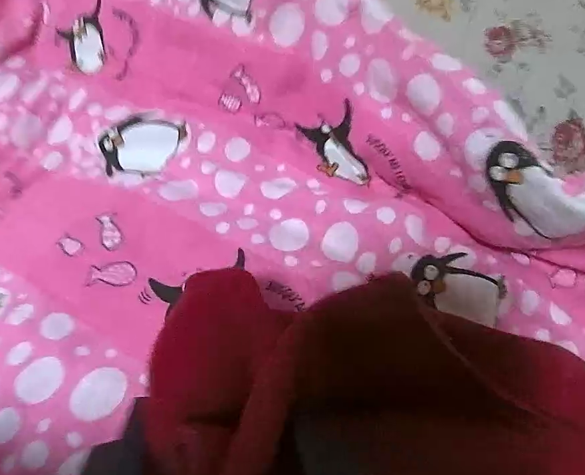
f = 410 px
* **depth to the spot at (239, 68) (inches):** 8.6
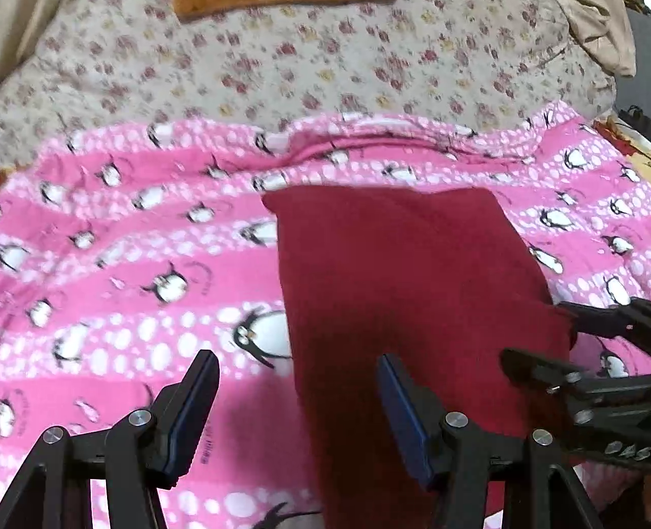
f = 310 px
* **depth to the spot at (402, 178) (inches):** 17.1
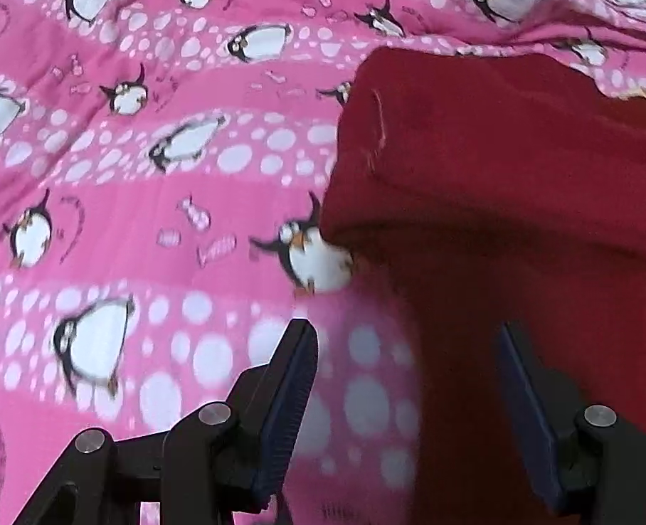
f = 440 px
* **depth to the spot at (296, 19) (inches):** 13.8
